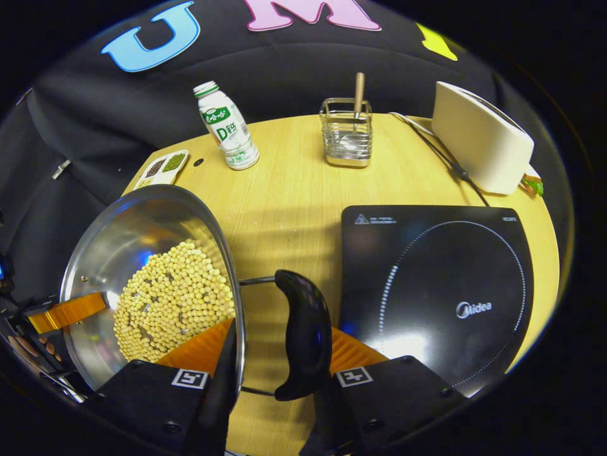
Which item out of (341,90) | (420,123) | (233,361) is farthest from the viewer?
(341,90)

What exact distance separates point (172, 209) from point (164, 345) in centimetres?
16.1

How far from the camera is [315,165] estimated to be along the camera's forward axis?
1.108ft

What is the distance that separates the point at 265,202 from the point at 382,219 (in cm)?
18.0

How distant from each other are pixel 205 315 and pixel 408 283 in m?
0.185

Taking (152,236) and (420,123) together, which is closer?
(152,236)

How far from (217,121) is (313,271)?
0.285m

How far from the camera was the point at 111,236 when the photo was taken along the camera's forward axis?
6.39 inches

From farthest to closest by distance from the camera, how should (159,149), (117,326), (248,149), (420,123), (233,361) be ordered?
1. (159,149)
2. (420,123)
3. (248,149)
4. (117,326)
5. (233,361)

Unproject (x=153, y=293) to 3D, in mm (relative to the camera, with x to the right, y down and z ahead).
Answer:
(-166, 85, 172)

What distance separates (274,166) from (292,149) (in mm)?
64

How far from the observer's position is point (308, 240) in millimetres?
258

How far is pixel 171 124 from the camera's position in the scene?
47.0cm

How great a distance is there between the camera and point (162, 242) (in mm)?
191

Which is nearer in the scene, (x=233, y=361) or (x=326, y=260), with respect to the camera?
(x=233, y=361)

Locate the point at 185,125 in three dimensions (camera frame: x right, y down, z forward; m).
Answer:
(-0.358, -0.381, 0.494)

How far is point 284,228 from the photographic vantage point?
0.275m

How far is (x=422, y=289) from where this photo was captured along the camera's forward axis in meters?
0.150

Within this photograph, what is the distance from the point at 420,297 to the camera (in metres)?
0.147

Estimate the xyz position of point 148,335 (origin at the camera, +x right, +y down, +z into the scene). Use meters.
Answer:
(-0.164, 0.137, 0.144)

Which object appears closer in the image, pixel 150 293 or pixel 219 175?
pixel 150 293

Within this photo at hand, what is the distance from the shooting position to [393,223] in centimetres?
19.1

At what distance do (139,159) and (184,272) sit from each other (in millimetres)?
682
